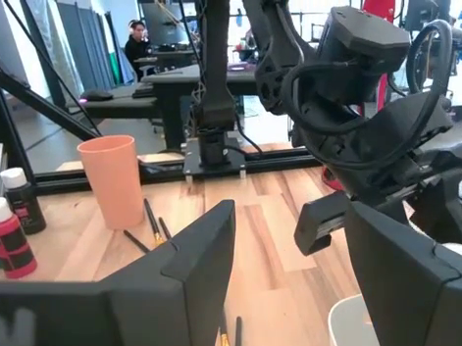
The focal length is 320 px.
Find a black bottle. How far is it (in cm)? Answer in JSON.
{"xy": [20, 189], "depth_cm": 45.1}
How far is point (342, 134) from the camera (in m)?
0.27
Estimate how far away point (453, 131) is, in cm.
336.1
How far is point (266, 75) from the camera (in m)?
0.34
